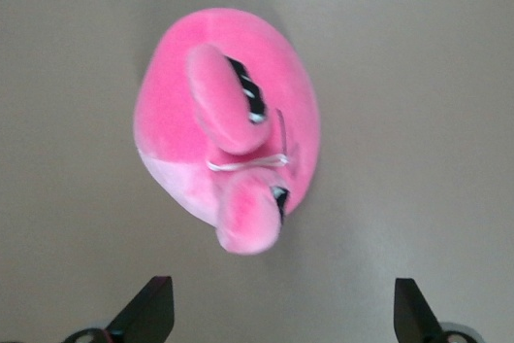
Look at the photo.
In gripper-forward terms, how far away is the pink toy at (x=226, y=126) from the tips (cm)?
4.3cm
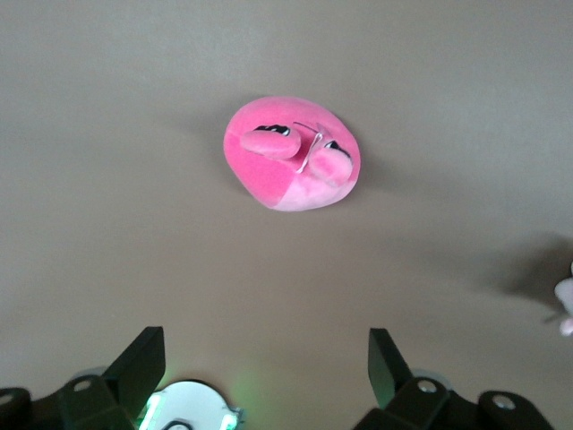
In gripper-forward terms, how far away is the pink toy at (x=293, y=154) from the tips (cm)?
21.3cm
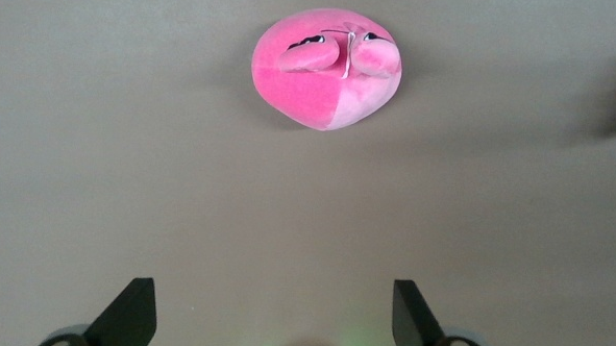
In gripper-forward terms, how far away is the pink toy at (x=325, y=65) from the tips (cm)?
25.9cm
